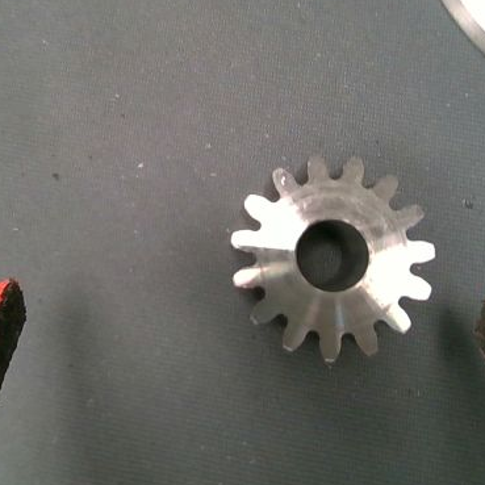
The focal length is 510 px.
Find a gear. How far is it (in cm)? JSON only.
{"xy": [335, 314], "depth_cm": 10.6}
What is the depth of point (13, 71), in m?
0.138
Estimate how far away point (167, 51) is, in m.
0.137
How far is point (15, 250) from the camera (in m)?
0.131
